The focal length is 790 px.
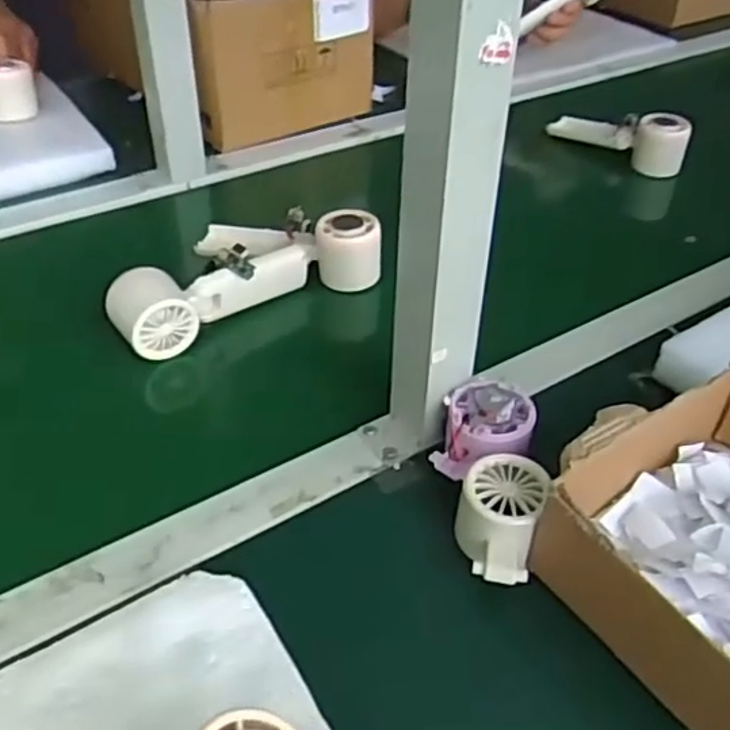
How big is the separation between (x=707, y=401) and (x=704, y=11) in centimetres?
93.9

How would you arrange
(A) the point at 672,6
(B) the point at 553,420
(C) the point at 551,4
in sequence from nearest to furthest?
1. (B) the point at 553,420
2. (C) the point at 551,4
3. (A) the point at 672,6

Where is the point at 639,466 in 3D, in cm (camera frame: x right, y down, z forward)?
(17.5, 6.5, 49.8)

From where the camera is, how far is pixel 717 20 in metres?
1.182

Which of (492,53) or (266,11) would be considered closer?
(492,53)

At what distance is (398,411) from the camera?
1.831ft

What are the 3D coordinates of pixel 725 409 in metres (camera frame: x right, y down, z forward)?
(0.247, 0.031, 0.533)

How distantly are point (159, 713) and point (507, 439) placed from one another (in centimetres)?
24.8

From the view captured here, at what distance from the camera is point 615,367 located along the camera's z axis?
0.610 m

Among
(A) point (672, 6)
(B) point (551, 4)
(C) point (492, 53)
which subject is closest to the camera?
(C) point (492, 53)

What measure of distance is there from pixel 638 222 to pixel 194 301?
0.510m

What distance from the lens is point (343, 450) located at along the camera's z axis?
1.789ft

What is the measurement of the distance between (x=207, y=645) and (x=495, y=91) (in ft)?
1.072

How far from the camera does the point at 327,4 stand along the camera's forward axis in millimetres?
838

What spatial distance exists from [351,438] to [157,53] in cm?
43.0

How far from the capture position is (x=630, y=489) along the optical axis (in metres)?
0.496

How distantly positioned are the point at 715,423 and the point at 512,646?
0.215m

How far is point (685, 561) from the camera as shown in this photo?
44.3cm

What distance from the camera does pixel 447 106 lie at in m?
0.391

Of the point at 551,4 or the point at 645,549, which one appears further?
the point at 551,4

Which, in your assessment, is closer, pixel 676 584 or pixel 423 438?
pixel 676 584

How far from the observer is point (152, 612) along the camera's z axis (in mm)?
442

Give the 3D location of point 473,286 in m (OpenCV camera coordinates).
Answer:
(0.067, -0.048, 0.480)
